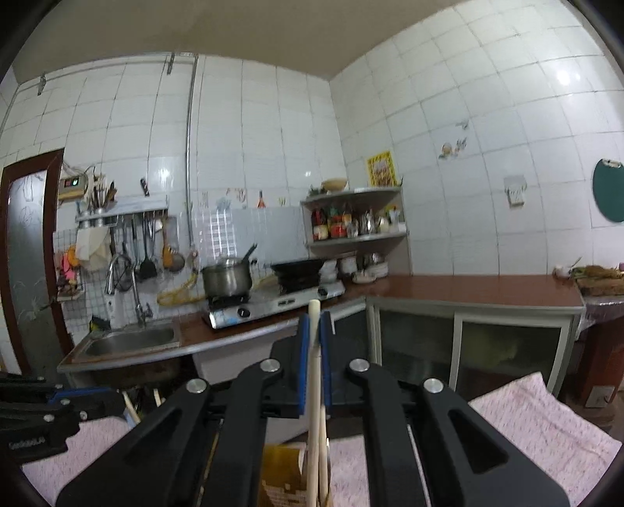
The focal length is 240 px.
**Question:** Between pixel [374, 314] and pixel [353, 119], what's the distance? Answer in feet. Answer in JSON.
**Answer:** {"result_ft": 5.4}

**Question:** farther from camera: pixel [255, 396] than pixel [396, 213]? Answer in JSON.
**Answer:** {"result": false}

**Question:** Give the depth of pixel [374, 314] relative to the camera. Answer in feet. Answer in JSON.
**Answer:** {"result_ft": 4.1}

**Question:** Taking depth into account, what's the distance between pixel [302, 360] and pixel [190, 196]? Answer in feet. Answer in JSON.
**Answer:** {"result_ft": 4.8}

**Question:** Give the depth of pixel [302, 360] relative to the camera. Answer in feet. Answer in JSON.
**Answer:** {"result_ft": 0.3}

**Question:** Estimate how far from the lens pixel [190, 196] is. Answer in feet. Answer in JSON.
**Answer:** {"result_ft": 4.2}

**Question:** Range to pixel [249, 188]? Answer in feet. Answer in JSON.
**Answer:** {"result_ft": 5.0}

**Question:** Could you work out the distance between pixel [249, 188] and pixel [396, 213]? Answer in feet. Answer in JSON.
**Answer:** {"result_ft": 3.4}

